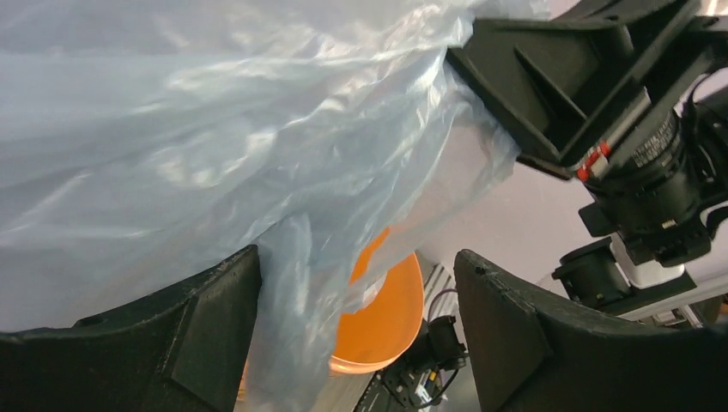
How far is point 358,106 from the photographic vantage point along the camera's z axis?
0.13 m

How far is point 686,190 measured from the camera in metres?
0.22

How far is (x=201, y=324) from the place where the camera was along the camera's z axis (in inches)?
3.57

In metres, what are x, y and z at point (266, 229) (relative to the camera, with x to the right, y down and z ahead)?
(-0.034, 0.008, 0.132)

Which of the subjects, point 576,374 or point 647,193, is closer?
point 576,374

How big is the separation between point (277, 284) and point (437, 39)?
0.11 meters

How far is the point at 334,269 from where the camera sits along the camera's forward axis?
13.8 cm

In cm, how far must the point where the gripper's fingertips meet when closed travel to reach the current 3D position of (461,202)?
7.0

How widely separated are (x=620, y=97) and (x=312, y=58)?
0.14 meters

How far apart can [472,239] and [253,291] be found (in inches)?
33.58

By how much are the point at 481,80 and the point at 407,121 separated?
0.150 feet

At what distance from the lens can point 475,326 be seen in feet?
0.39

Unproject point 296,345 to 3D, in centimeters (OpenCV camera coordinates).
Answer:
(-2.5, 5.0, 13.6)

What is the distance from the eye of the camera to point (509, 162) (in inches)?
7.29

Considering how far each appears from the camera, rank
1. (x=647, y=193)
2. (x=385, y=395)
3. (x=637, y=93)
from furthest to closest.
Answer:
1. (x=385, y=395)
2. (x=647, y=193)
3. (x=637, y=93)

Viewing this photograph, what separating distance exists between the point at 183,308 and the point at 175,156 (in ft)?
0.17

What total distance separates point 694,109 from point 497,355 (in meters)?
0.22

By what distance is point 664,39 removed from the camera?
0.546 ft

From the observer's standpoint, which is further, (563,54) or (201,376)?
(563,54)

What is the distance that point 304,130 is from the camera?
0.12 m

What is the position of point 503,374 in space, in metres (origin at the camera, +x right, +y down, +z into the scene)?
(0.036, 0.043, 0.095)

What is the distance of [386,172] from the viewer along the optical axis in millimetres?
131

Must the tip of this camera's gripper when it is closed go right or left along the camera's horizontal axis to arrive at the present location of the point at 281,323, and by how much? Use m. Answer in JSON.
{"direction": "left", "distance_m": 0.027}

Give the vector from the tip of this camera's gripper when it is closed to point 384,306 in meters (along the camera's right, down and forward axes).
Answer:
(0.028, 0.107, 0.322)

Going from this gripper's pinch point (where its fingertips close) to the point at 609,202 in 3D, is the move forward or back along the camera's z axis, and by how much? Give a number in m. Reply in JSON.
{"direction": "forward", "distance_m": 0.087}

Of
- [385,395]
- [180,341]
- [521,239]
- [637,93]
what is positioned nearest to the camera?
[180,341]

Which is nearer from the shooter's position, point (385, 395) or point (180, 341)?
point (180, 341)
